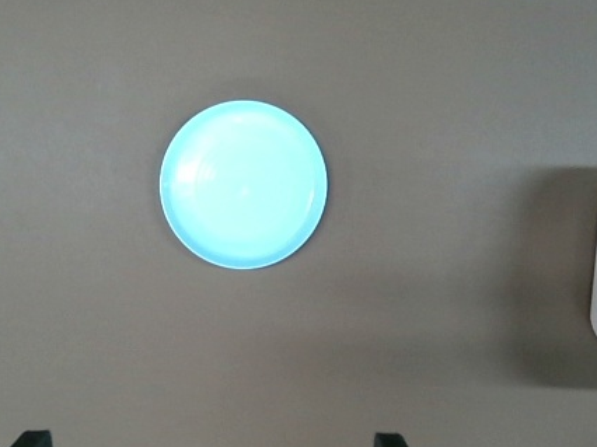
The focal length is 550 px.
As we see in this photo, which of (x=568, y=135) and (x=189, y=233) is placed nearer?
(x=189, y=233)

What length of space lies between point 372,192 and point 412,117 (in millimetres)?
96

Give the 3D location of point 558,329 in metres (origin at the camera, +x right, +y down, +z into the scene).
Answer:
(0.303, 0.126, 0.658)

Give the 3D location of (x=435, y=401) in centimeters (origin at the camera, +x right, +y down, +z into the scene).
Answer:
(16.1, 21.1, 64.8)

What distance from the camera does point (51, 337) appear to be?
0.61m

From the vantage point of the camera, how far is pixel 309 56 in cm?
62.6

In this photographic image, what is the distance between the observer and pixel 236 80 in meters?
0.62

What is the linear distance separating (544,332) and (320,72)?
1.311 feet

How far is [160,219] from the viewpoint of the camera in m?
0.61

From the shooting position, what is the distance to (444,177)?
64.2 cm

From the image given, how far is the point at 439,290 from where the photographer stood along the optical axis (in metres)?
0.65

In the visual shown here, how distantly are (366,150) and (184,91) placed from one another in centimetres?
21.7

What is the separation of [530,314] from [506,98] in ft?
0.82

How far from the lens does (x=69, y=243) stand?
60.7cm

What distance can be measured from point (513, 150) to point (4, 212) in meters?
0.59

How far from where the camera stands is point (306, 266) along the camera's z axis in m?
0.63

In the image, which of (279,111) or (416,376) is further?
(416,376)

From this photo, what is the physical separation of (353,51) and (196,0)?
184 millimetres

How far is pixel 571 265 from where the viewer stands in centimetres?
65.7

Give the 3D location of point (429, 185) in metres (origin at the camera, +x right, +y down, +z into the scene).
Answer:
(0.148, -0.042, 0.641)
